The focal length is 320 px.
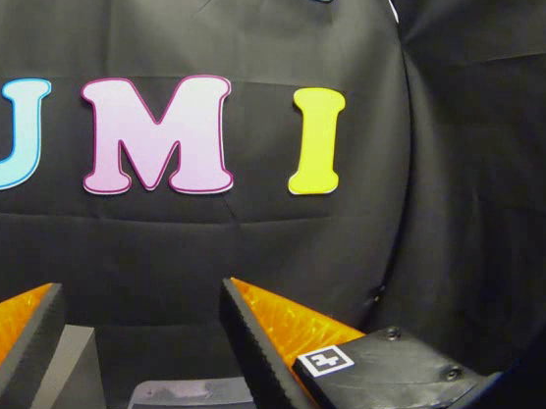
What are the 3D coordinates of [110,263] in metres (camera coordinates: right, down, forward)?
(-0.378, 0.178, 0.689)

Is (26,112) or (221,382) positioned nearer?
(26,112)

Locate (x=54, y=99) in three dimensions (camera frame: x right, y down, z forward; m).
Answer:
(-0.486, -0.272, 0.554)

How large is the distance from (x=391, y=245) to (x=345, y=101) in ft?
1.839

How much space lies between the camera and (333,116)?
2.772ft

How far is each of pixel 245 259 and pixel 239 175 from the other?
0.254 metres

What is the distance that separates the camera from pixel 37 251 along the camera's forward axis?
0.609 m

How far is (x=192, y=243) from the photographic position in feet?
2.495

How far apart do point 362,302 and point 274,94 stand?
2.778 feet

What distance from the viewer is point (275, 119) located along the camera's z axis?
2.569ft

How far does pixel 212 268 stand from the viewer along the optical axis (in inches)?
31.33

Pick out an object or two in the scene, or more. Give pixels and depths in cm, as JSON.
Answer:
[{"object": "booth wall", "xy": [135, 243], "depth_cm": 70.3}]

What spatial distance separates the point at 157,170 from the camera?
68.9 cm

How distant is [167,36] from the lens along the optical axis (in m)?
0.626

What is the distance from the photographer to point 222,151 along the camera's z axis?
74.1cm

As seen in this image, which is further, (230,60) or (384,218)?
(384,218)

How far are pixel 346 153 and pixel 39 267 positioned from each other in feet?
2.926

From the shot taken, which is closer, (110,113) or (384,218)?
(110,113)
